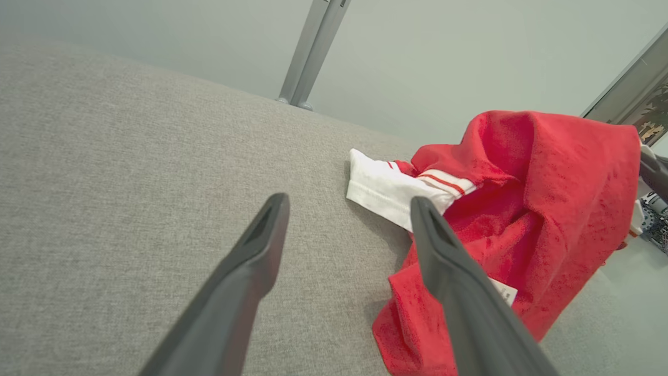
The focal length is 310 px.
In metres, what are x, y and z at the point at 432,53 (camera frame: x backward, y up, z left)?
(-0.665, 0.297, -0.217)

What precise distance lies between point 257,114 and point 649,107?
3.820m

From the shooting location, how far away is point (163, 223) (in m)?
0.173

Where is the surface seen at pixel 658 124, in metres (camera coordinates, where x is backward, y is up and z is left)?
(-2.540, 0.577, -2.927)

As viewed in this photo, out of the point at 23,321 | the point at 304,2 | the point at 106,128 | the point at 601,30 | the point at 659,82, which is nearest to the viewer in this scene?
the point at 23,321

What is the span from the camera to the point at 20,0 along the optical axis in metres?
0.390

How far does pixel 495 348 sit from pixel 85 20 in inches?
24.28

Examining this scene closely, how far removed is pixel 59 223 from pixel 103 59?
7.08 inches

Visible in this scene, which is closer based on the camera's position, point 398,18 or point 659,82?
point 398,18

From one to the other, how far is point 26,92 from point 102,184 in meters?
0.094

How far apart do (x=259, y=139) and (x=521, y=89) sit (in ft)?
2.558

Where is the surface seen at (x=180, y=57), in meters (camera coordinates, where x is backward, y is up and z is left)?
(-0.530, 0.227, 0.268)

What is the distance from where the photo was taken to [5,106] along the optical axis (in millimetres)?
178

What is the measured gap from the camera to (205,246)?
17.4cm

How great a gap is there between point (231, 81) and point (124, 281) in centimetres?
53.3

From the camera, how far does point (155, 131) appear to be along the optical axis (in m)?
0.223

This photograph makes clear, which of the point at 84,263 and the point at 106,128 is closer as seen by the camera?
the point at 84,263

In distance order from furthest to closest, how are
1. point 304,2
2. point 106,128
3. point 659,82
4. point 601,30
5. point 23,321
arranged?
point 659,82 > point 601,30 > point 304,2 > point 106,128 > point 23,321

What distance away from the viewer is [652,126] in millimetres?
2577

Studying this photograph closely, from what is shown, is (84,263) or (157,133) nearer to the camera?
(84,263)

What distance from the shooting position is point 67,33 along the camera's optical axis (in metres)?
0.438

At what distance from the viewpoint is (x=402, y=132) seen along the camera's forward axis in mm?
798

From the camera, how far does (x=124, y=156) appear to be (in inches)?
7.58
